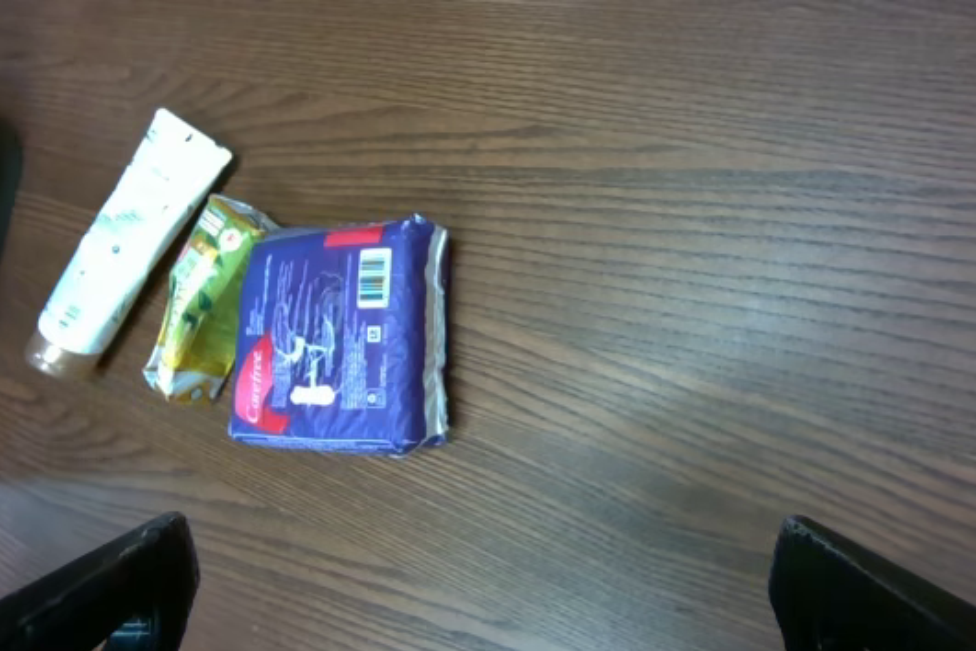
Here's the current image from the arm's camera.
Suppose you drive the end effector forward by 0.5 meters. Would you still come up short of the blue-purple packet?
No
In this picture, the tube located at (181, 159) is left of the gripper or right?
Left
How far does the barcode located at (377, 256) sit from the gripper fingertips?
0.245 meters
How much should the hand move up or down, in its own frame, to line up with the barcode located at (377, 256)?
Down 0.027 meters
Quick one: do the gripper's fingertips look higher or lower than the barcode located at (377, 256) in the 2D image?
Lower
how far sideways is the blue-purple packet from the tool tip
Left 0.077 meters
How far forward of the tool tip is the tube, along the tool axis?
0.365 meters
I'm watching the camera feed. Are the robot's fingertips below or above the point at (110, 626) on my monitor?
Above
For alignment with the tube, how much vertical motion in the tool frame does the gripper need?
Up 0.005 meters
